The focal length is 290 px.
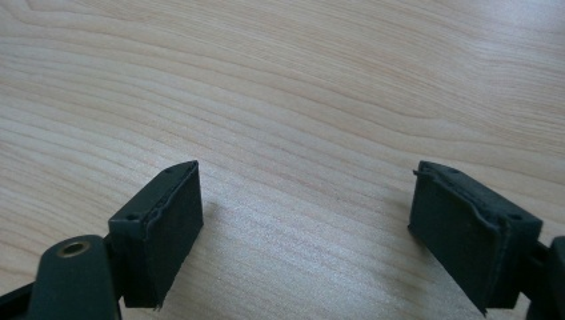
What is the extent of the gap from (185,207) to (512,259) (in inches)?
3.10

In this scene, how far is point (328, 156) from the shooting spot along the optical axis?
4.73 inches

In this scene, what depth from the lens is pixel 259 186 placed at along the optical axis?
0.374 ft

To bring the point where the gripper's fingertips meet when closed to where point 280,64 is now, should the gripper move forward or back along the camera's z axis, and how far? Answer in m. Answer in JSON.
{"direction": "forward", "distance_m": 0.030}

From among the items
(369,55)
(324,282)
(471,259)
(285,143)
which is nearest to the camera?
(471,259)

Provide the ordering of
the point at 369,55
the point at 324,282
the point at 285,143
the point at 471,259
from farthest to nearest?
the point at 369,55 > the point at 285,143 > the point at 324,282 > the point at 471,259

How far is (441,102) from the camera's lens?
134mm

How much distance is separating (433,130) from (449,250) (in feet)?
0.220

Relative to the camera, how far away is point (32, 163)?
0.117 metres

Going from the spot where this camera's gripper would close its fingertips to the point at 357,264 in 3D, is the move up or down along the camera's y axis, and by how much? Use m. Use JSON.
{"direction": "down", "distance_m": 0.028}

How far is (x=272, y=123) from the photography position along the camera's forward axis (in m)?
0.127

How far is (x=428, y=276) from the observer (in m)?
0.099

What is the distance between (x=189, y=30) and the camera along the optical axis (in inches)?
5.97

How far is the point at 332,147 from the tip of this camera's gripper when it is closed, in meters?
0.021

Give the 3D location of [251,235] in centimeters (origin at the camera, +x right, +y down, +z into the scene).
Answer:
(-1.1, 2.7, 10.5)

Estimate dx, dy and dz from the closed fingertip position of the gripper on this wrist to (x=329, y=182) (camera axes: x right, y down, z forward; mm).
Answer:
(10, 0, 3)

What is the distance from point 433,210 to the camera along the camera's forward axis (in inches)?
3.16

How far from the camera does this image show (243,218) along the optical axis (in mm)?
108

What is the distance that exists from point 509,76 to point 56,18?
23.6 centimetres

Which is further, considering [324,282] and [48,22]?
[48,22]

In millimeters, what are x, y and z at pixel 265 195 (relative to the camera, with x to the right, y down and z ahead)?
(-6, 13, 112)

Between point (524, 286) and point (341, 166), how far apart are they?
2.65 inches

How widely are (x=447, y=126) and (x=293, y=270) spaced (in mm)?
91

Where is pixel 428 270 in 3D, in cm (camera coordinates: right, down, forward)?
(5.1, 3.8, 10.0)

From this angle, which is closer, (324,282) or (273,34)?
(324,282)

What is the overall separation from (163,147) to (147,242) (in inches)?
2.64

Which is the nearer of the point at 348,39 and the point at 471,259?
the point at 471,259
